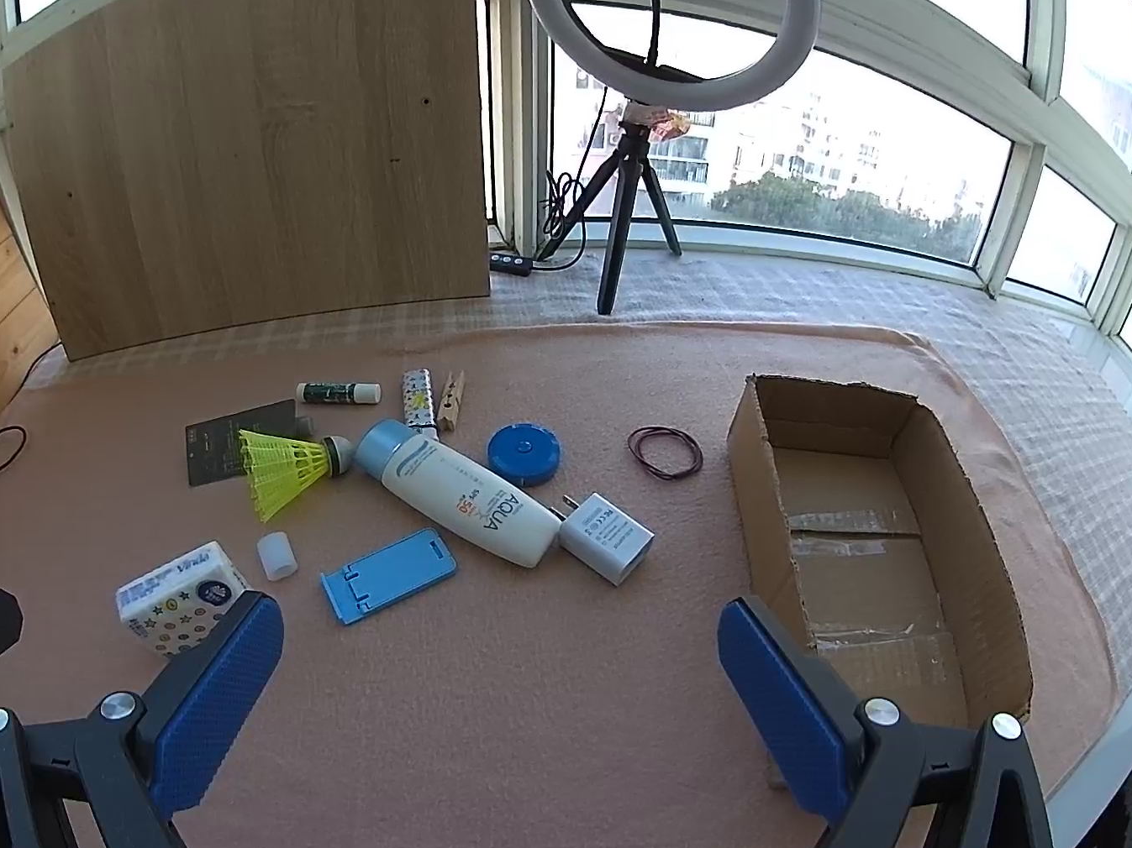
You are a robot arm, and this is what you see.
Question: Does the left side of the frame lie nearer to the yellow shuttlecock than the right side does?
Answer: yes

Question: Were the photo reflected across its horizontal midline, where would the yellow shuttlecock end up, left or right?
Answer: left

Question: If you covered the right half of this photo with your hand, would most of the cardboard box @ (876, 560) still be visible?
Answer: no

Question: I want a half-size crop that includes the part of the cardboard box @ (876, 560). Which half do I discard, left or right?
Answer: left

